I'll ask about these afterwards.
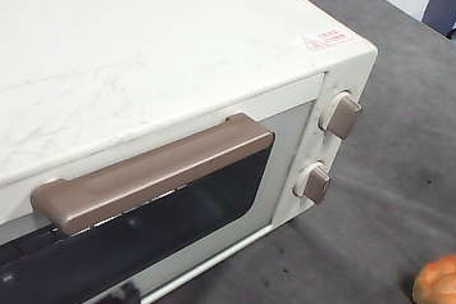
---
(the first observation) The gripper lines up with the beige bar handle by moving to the left.
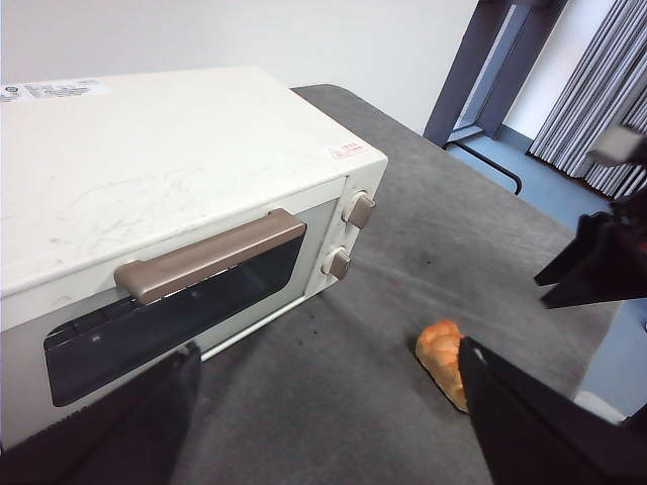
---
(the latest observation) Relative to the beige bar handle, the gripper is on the right.
